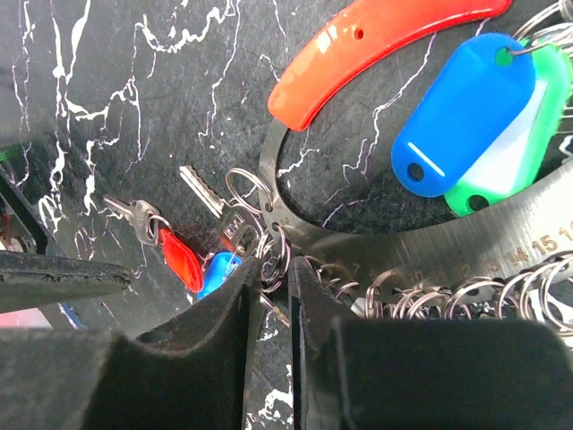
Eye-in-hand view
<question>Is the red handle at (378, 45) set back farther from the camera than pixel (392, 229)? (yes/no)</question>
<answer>No</answer>
